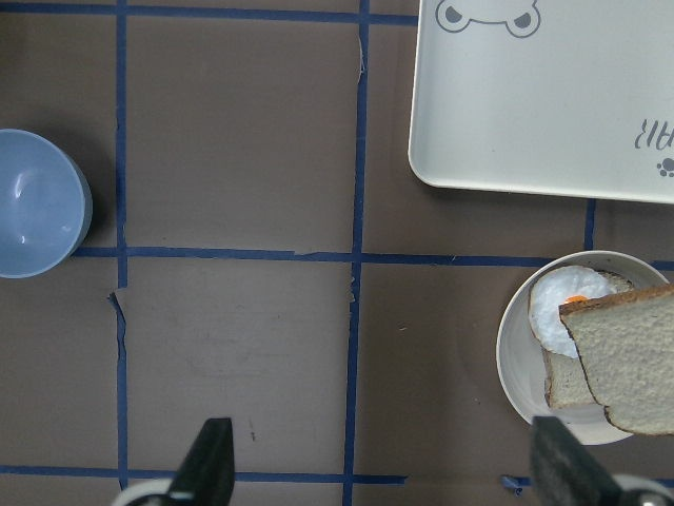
Q: Find the distance between the surface at (92, 456) and the camera. Answer in mm. Leave out the unit.
A: 517
Q: How far from the camera would you say the surface at (388, 276) is in mm? Leave out the unit.
A: 505
Q: How far off is the surface at (1, 366) from whoever took this picture in mm? Leave out the unit.
A: 507
Q: I want to know how far the surface at (12, 455) is from the surface at (496, 93). Answer in mm. Leave out the unit.
A: 632
Q: Estimate the camera's range to the surface at (459, 489). Answer in mm. Leave out the unit.
A: 526
Q: For this image, determine the depth of the surface at (496, 93). Answer in mm. Leave out the unit.
A: 490
Q: How much distance lies between the surface at (459, 489) and the surface at (427, 349), point to point in mm? Leave out the unit.
A: 159
